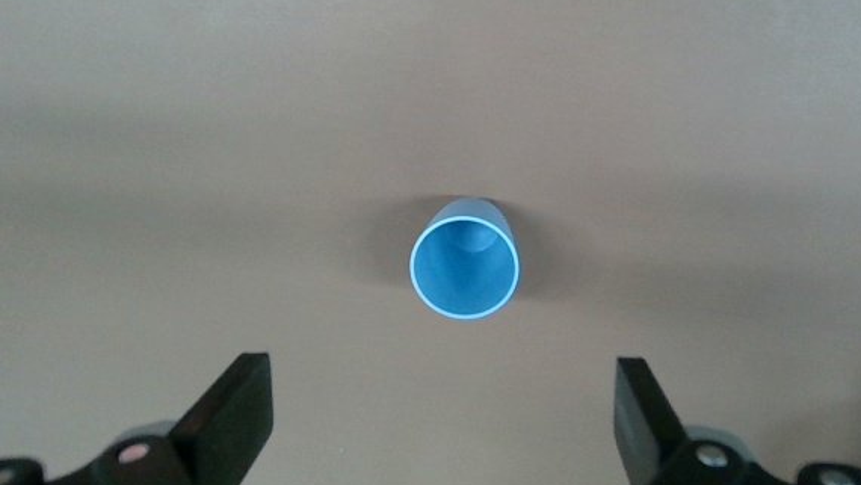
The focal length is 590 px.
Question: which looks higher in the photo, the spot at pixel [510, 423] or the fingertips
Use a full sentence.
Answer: In the photo, the fingertips appear higher than the spot at pixel [510, 423].

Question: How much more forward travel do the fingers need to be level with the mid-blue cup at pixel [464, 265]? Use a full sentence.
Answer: Ignoring sideways offset, the mid-blue cup at pixel [464, 265] is ahead of the fingertips along the gripper's axis by 0.338 m.

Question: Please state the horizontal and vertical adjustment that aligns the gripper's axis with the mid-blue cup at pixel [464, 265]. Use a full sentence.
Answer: The alignment correction needed for the mid-blue cup at pixel [464, 265] in the tool frame is 0.006 m to the left and 0.073 m down.

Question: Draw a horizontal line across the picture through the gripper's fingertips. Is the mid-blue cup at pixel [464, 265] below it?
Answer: No.

